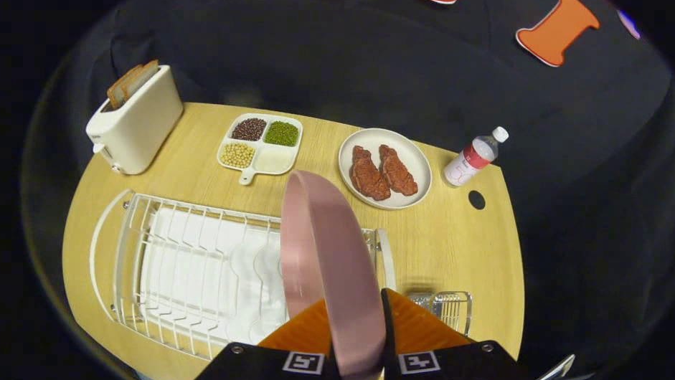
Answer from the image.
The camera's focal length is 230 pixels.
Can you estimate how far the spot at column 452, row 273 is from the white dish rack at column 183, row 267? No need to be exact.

approximately 18 inches

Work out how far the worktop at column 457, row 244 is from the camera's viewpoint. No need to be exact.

approximately 16 inches

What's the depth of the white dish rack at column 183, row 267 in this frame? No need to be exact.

approximately 11 inches

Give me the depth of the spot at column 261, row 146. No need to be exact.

approximately 16 inches

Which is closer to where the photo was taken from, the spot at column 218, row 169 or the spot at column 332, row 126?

the spot at column 218, row 169

